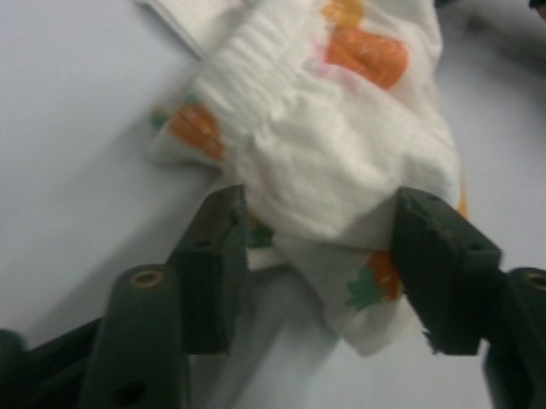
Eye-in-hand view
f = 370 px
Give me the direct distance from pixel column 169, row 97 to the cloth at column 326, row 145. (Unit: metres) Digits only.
0.07
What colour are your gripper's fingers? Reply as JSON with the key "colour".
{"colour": "black"}
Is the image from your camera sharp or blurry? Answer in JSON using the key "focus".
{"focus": "blurry"}
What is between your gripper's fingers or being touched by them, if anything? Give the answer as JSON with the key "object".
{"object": "patterned fabric"}
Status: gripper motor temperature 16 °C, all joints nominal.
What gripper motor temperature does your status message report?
16 °C
